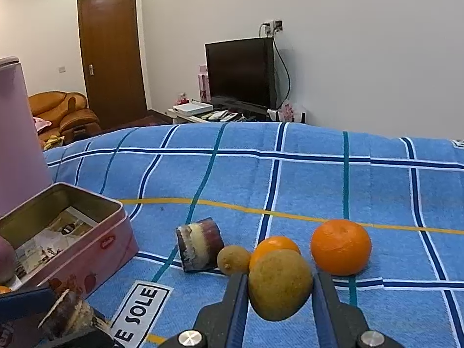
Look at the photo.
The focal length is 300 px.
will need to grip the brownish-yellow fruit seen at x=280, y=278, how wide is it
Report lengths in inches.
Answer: ~1.0 in.
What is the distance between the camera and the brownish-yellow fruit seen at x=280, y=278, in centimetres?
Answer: ~11.0 cm.
